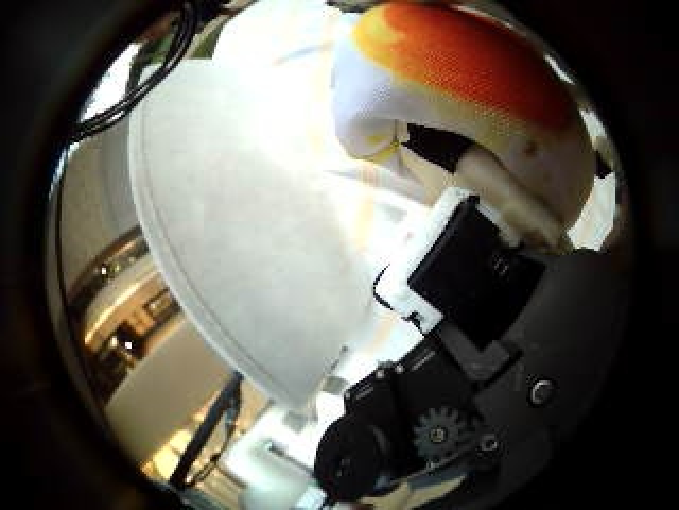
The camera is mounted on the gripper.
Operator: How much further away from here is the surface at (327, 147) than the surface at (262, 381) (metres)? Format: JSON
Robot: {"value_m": 0.075}
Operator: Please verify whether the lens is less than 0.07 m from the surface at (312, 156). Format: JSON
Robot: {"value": false}
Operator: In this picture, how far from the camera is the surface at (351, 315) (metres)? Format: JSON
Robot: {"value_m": 0.155}
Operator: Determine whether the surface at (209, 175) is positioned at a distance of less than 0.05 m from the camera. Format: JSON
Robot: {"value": false}
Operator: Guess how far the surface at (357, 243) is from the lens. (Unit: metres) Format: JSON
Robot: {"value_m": 0.183}
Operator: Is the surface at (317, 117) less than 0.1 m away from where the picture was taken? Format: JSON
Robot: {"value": false}
